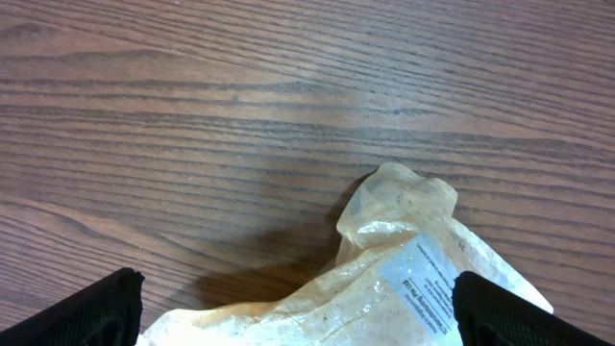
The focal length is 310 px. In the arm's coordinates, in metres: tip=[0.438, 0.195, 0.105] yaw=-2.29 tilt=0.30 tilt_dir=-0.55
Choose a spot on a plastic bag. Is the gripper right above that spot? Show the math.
Plastic bag: pixel (377, 302)
Where the gripper would land: (314, 203)
Error right in the image: about 0.032 m
Error up in the image: about -0.035 m
Image right, in the arm's axes = (cos(yaw), sin(yaw)) = (cos(-2.29), sin(-2.29)) = (-0.659, -0.752)
Image up, in the arm's axes = (-sin(yaw), cos(yaw)) = (0.752, -0.659)
Move = error right * image right + error up * image up = 0.032 * (-0.659, -0.752) + (-0.035) * (0.752, -0.659) = (-0.047, -0.001) m
Target = tip + move = (0.438, 0.195) + (-0.047, -0.001) = (0.391, 0.194) m
Distance to move = sqrt((-0.047)^2 + (-0.001)^2) = 0.047 m
Lined up (within 0.02 m)? 0.047 >= 0.02, so no
